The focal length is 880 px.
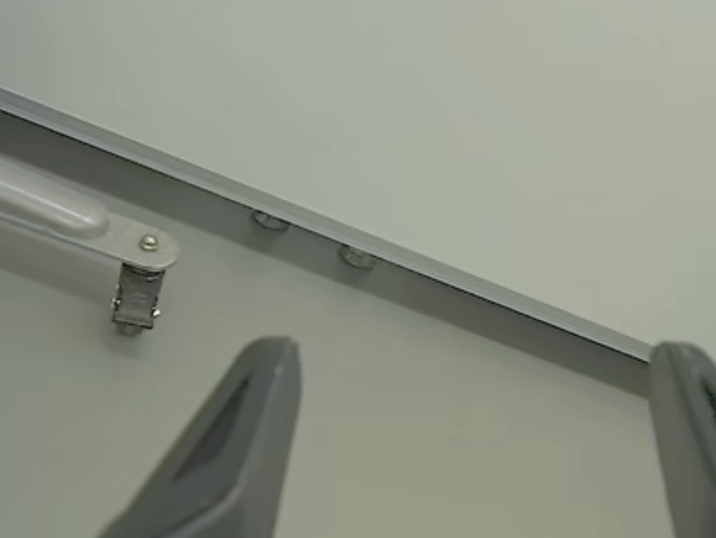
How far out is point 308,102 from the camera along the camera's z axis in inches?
31.04

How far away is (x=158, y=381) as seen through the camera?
740mm

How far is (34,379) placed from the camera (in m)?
0.71

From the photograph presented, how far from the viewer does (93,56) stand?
803 millimetres

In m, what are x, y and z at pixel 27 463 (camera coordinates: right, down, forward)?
(-0.238, 0.142, 0.643)

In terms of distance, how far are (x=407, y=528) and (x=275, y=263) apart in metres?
0.33

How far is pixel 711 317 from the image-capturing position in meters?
0.84

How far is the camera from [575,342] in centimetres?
97.2

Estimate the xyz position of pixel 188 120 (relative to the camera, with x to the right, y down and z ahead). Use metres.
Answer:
(-0.148, -0.131, 0.821)

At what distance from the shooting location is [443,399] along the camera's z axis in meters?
0.83

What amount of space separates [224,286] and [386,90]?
244 mm

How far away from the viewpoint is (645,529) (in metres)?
0.78

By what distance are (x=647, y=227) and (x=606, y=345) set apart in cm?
14.7

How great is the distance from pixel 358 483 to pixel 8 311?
1.058 ft

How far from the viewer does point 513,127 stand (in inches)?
30.16

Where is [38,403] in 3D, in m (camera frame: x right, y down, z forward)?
(-0.244, 0.104, 0.688)
